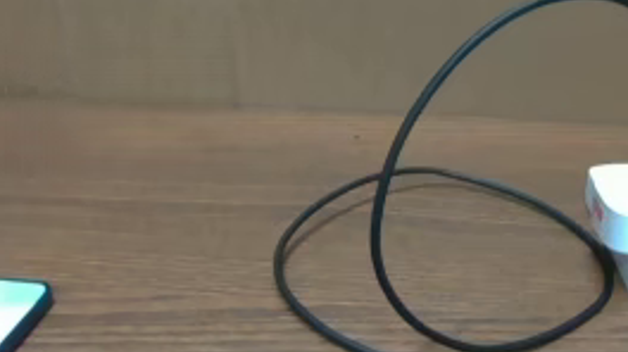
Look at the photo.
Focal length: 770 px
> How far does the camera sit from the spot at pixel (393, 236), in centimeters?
About 46.3 cm
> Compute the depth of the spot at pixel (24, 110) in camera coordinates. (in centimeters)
About 65.6 cm
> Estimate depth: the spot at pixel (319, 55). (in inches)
About 24.2 in
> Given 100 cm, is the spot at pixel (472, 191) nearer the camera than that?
Yes
